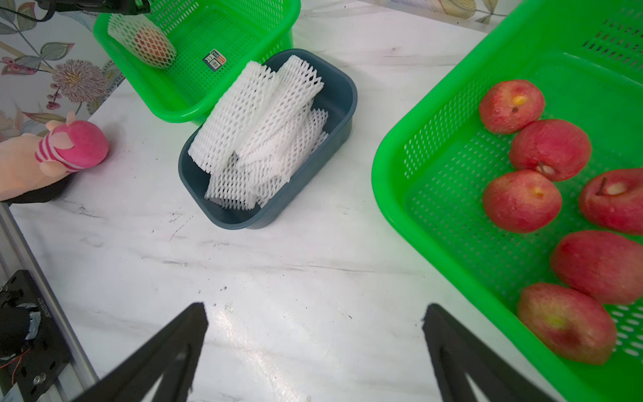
Left/right direction to push the dark blue bin at (336,99) to the apple basket at (570,45): right.
The vertical direction in the image that takes the gripper toward the dark blue bin at (336,99) is up.
